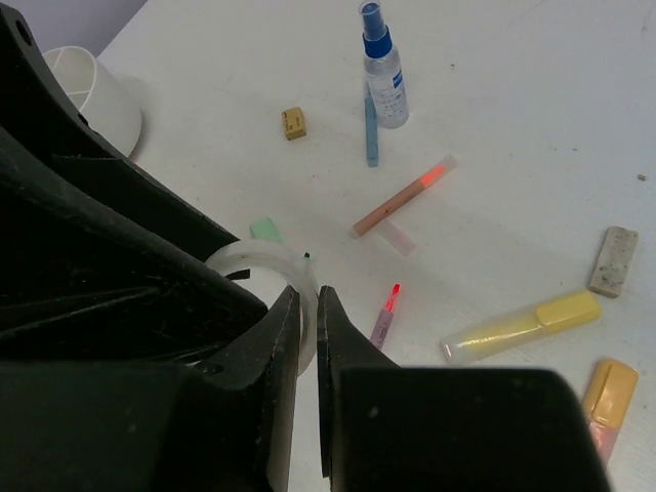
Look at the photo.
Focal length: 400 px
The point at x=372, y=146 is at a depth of 0.403m.
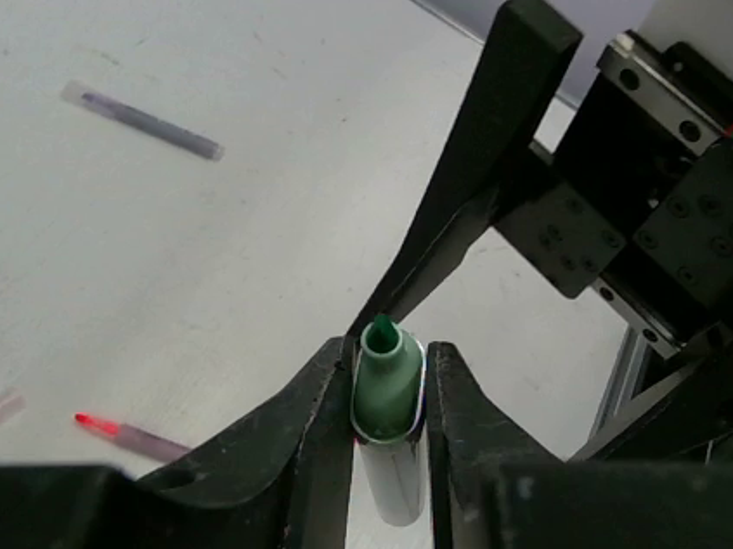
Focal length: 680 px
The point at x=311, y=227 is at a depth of 0.520m.
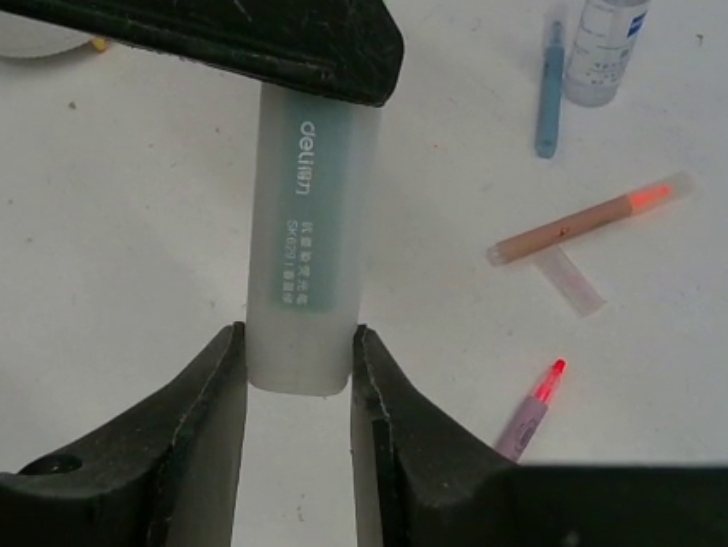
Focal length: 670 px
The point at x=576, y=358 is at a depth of 0.337m.
